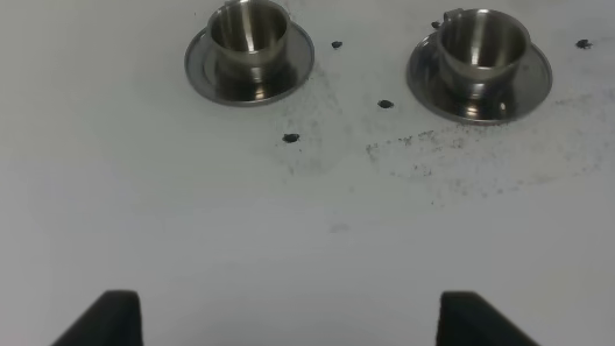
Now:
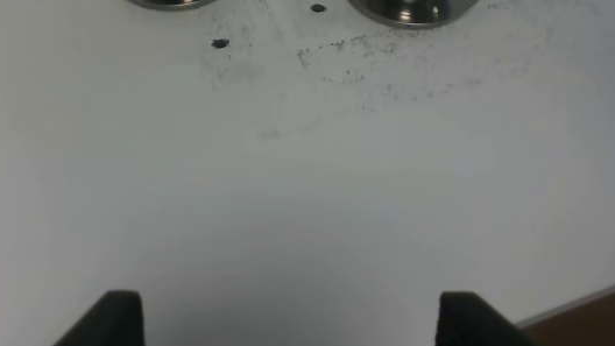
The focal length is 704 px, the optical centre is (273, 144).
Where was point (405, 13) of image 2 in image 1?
[472, 109]
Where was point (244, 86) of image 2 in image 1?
[313, 180]
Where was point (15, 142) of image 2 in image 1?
[96, 232]
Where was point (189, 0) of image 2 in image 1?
[261, 97]
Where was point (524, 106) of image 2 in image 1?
[597, 204]
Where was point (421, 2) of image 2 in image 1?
[488, 99]
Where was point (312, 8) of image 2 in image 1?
[380, 104]
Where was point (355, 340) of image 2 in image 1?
out of view
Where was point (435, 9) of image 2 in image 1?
[502, 106]
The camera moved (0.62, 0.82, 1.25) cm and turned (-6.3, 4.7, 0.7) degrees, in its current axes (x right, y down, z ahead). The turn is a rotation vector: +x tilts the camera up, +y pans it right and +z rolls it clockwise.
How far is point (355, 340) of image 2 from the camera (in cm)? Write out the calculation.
Match in image 1: out of view, so can't triangulate
Estimated depth ≈ 33.1 cm
